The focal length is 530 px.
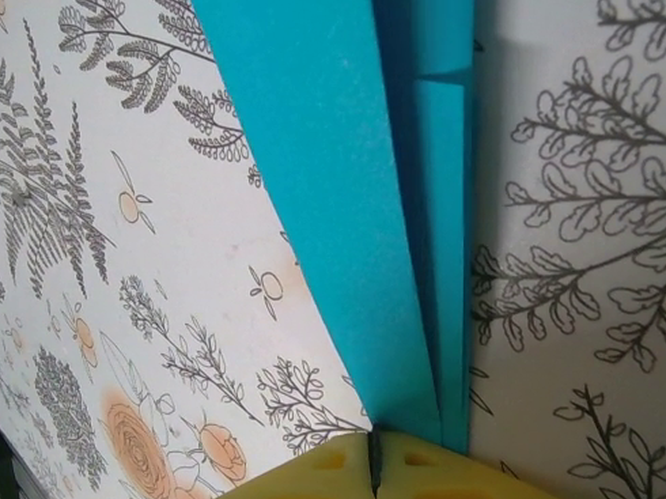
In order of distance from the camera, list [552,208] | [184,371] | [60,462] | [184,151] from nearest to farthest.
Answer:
[552,208] < [184,151] < [184,371] < [60,462]

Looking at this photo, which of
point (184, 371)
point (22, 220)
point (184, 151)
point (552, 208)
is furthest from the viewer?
point (22, 220)

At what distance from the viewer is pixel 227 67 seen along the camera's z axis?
2.83 inches

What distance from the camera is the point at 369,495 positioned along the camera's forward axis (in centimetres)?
6.8

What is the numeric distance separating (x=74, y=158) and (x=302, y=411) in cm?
9.4

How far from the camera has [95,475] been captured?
217mm

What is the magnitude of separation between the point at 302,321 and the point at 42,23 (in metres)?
0.10

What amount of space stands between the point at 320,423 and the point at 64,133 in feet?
0.34

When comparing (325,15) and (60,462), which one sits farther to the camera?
(60,462)

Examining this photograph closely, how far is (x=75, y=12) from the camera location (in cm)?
12.5

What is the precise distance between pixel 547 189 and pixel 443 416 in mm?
38

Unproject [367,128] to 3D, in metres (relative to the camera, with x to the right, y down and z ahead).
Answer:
(0.004, -0.015, 0.065)

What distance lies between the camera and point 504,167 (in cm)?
6.4

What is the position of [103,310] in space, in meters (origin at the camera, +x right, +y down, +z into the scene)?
(-0.068, 0.018, 0.162)

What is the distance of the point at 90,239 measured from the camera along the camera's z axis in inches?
6.10

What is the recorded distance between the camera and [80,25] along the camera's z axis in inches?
4.93

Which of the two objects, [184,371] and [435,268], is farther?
[184,371]

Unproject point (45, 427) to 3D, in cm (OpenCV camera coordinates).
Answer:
(-13.1, 8.2, 24.9)

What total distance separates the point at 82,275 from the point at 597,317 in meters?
0.15

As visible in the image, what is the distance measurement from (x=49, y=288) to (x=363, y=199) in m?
0.16

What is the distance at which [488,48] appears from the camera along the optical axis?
2.42 inches

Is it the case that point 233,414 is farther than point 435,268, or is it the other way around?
point 233,414

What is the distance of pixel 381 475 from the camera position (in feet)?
0.24
